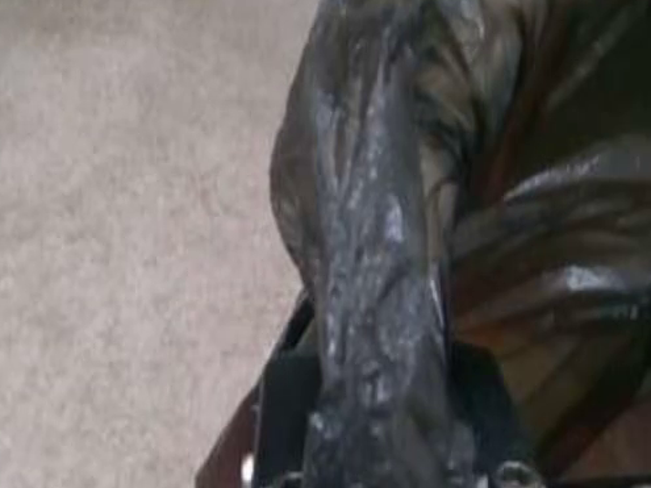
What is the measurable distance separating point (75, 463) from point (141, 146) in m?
0.411

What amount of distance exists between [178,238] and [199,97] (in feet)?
0.852

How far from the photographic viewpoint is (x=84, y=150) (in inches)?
35.01

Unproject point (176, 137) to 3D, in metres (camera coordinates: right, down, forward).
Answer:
(-0.213, -0.114, 0.946)

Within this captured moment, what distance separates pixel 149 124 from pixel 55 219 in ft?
0.665

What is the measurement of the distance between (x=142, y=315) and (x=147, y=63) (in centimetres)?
43.0

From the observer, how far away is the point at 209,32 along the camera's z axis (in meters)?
1.150

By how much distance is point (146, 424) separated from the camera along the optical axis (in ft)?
2.115

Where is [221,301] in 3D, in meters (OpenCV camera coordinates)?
(-0.121, 0.052, 0.765)

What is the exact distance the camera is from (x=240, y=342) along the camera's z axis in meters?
0.732

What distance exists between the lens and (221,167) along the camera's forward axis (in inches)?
36.43

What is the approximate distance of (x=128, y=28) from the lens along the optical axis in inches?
43.44

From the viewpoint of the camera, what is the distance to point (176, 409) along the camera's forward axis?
2.173ft

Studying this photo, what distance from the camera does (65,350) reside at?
68.0 cm

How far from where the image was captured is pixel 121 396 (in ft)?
2.163

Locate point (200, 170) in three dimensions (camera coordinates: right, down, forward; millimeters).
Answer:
(-173, -76, 912)
